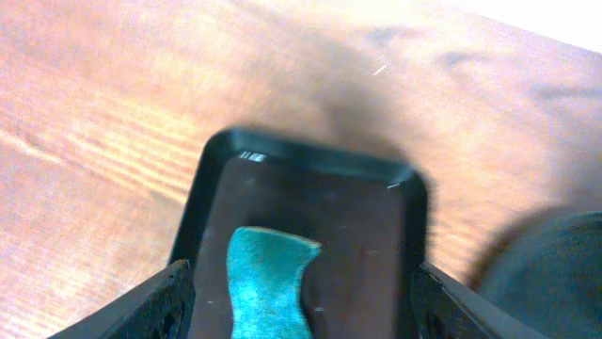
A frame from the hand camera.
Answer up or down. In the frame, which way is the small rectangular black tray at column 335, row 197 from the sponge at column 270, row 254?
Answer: up
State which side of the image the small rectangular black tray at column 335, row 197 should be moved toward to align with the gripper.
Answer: left
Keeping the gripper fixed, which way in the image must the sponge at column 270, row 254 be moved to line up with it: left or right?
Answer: right
